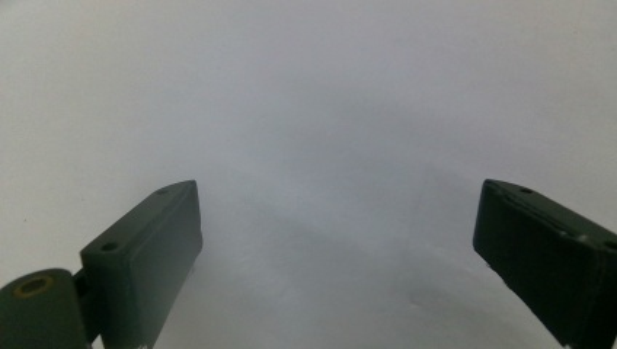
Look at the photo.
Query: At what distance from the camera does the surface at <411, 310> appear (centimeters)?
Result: approx. 11 cm
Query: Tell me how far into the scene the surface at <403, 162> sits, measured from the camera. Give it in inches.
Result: approx. 6 in
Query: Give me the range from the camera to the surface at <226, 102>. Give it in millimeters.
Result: approx. 154 mm
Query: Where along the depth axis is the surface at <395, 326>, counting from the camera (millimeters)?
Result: approx. 107 mm
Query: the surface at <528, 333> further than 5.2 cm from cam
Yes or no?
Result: yes
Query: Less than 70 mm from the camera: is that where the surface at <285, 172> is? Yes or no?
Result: no
